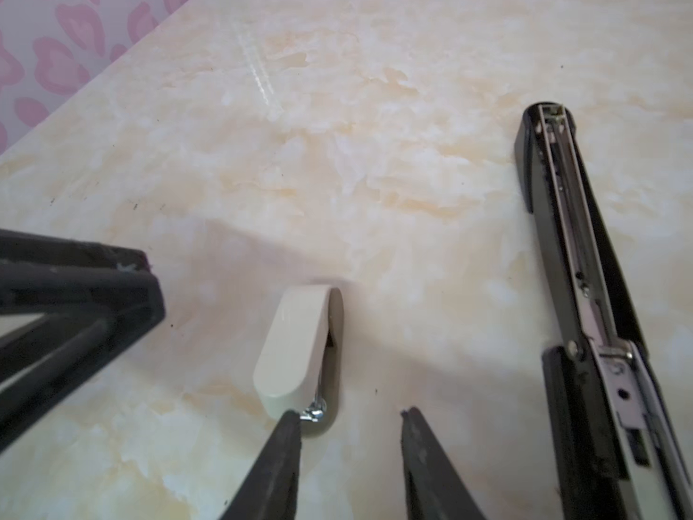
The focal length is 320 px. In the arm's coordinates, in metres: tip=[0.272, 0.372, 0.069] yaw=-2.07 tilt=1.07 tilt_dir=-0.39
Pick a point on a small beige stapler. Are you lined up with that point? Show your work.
Small beige stapler: at (305, 330)
Spot straight below the gripper: (374, 442)
Gap right in the picture: about -0.024 m
Gap up in the picture: about 0.040 m
Picture right, in the arm's axes = (cos(yaw), sin(yaw)) = (cos(-2.07), sin(-2.07)) = (-0.479, -0.878)
Picture up, in the arm's axes = (-sin(yaw), cos(yaw)) = (0.878, -0.479)
Move = gap right * picture right + gap up * picture up = -0.024 * (-0.479, -0.878) + 0.040 * (0.878, -0.479) = (0.047, 0.002) m
Target = tip + move = (0.272, 0.372) + (0.047, 0.002) = (0.319, 0.374) m
Distance to move = sqrt(0.047^2 + 0.002^2) = 0.047 m
Lined up (within 0.02 m)? 0.047 >= 0.02, so no
